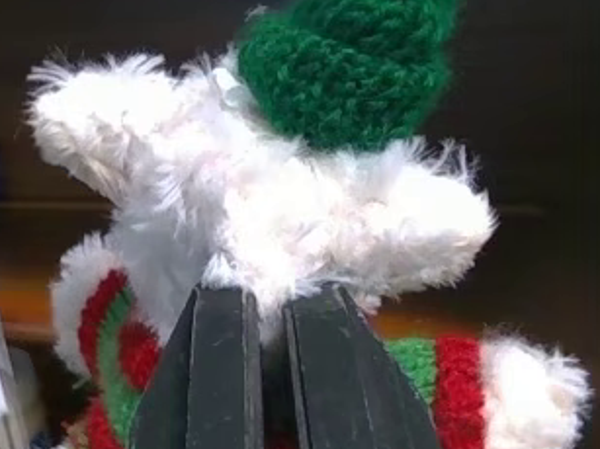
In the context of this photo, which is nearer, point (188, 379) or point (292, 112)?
point (188, 379)

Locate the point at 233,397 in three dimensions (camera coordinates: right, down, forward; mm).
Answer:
(-7, 17, 77)

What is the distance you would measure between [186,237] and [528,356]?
0.178 ft

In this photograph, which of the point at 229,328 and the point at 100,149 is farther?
the point at 100,149

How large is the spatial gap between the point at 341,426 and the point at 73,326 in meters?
0.089

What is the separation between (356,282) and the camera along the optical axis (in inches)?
4.69

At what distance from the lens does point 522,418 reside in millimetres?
111

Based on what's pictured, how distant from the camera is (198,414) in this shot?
0.246ft

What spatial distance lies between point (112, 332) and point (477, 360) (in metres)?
0.062

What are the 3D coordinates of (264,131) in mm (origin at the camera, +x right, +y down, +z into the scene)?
(-6, -14, 120)

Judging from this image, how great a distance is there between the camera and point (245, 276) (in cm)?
10.4

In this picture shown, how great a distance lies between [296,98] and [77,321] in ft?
0.218

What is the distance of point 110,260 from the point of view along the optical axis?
141mm

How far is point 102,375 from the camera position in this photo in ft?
0.455

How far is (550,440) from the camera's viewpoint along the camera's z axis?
111mm

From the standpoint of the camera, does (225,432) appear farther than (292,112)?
No

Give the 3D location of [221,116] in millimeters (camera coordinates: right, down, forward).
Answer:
(-13, -17, 123)

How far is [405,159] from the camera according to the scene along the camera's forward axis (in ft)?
0.414

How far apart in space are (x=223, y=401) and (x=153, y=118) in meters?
0.062

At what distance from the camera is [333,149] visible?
0.121m

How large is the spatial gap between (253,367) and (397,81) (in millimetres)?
52
